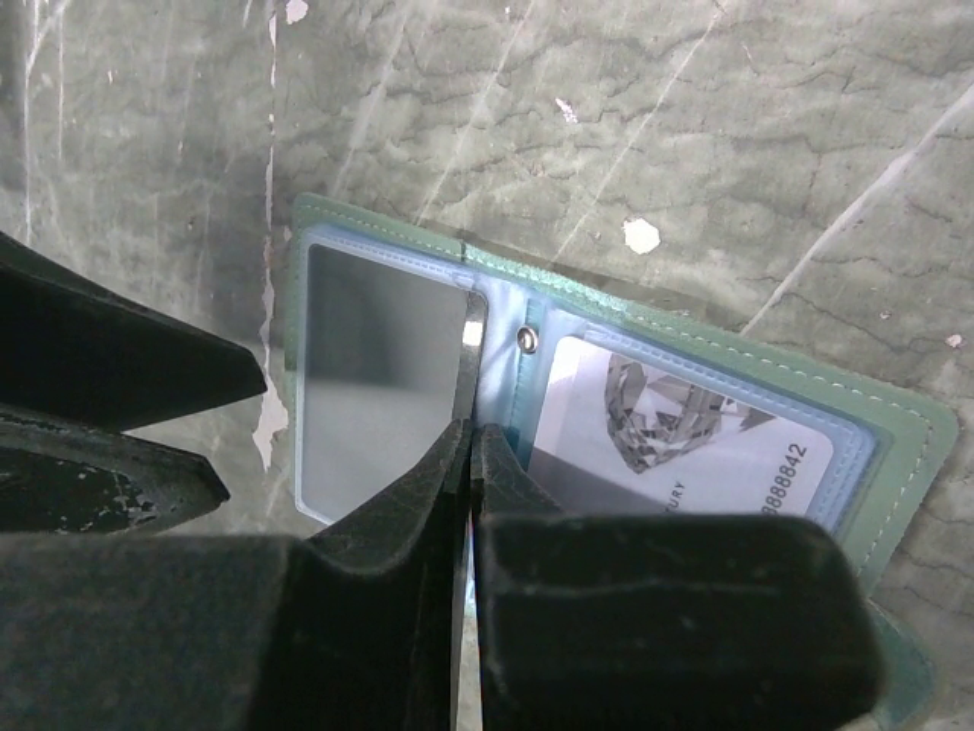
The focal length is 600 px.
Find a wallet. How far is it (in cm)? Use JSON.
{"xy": [630, 407], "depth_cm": 12.4}
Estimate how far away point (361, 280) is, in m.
0.162
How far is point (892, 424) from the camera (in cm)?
10.2
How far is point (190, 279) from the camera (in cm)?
21.8
